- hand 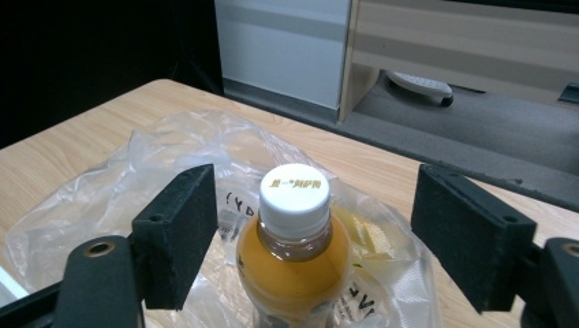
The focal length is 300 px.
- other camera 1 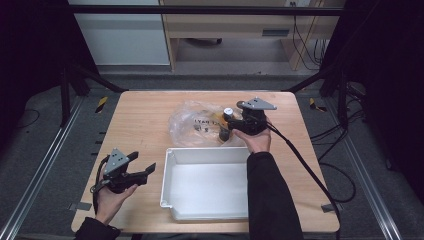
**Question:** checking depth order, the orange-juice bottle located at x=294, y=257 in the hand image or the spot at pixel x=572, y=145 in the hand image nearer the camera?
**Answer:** The orange-juice bottle located at x=294, y=257 in the hand image.

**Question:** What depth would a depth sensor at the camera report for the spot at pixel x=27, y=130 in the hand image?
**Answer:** It's roughly 118.0cm from the lens.

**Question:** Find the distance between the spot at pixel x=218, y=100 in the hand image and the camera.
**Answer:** Somewhere near 51.8cm.

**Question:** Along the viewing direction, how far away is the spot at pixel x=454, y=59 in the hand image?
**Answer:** Close to 115.4cm.

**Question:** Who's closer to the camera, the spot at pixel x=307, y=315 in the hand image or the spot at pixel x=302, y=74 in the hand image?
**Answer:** Going with the spot at pixel x=307, y=315 in the hand image.

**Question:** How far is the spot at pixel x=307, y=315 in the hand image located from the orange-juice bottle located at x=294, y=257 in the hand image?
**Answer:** Around 3.5cm.

